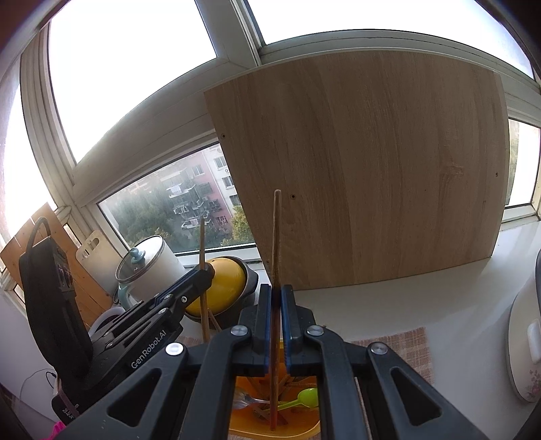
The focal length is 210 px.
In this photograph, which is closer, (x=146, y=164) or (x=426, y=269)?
(x=426, y=269)

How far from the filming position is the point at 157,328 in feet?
0.352

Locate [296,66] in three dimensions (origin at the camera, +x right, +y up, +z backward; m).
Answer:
(0.032, 0.230, -0.215)

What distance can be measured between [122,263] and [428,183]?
2.337 feet

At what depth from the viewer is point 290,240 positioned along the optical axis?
36.9cm

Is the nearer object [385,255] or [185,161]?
[385,255]

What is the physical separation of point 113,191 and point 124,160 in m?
0.171

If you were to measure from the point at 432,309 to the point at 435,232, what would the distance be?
5.67 inches

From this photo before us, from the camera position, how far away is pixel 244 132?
282 millimetres

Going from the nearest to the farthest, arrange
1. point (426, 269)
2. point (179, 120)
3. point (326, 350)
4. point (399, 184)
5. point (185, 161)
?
1. point (326, 350)
2. point (399, 184)
3. point (179, 120)
4. point (426, 269)
5. point (185, 161)

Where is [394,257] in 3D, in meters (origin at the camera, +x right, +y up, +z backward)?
(0.232, -0.043, -0.345)

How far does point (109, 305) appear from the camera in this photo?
0.560 metres

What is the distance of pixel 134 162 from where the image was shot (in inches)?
14.57

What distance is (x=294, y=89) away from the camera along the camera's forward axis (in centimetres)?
23.5

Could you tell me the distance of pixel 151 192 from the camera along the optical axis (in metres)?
0.507

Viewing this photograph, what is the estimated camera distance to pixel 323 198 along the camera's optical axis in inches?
12.41

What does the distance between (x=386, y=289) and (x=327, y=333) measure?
359 mm
